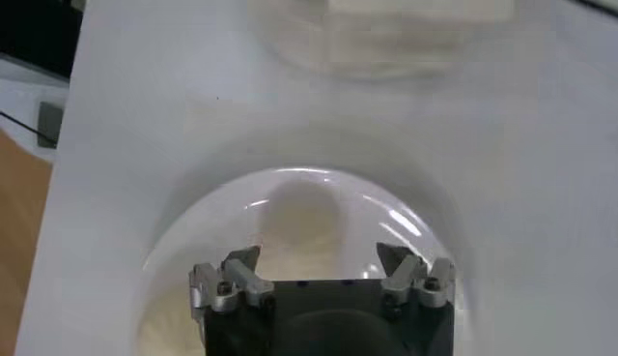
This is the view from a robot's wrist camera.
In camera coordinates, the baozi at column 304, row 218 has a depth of 31.2 cm.
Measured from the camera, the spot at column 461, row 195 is 32.6 cm away.
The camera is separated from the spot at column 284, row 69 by 33.6 cm.
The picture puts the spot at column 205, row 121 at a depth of 33.1 cm.
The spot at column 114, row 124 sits 33.0 cm from the camera.
